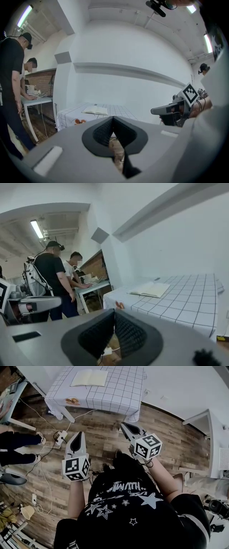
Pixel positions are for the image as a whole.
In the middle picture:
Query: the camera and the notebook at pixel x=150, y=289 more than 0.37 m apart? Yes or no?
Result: yes
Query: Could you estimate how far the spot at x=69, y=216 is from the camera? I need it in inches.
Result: ~93.8 in
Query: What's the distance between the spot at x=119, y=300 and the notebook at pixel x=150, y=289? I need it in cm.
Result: ~24.0 cm
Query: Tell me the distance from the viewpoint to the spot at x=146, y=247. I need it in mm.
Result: ~935 mm
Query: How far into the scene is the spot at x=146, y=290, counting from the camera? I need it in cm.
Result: ~60.2 cm
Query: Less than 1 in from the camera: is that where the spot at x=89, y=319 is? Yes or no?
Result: no
